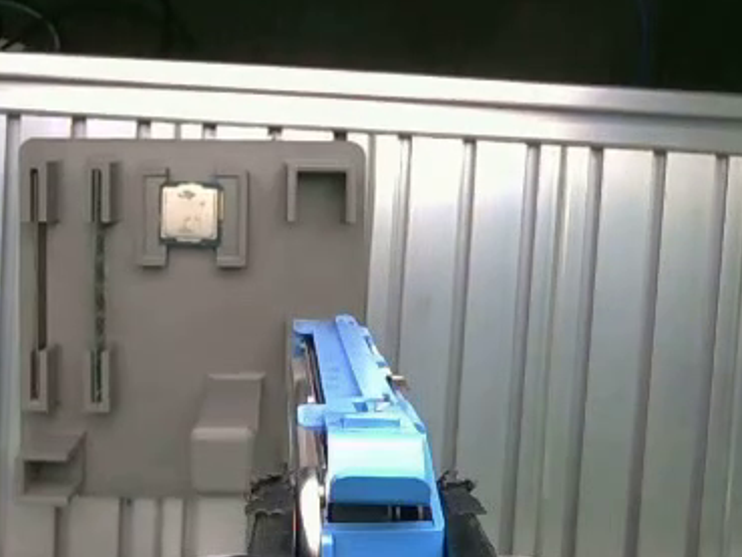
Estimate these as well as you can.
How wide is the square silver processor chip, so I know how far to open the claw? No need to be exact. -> Probably around 3 centimeters.
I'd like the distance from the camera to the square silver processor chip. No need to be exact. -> The square silver processor chip sits about 46 centimeters away.
